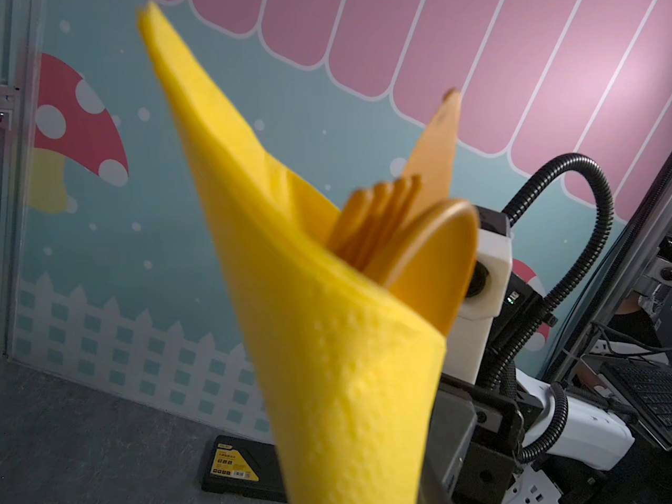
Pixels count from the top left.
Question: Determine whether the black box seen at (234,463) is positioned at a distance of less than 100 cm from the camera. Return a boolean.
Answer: True

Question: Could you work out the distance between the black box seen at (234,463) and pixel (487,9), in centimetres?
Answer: ~78.6 cm.

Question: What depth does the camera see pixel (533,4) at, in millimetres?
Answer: ~498 mm.

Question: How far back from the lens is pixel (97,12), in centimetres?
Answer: ~56.4 cm.

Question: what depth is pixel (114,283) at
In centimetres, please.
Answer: ~68.2 cm.

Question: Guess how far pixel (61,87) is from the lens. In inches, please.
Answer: ~23.5 in.

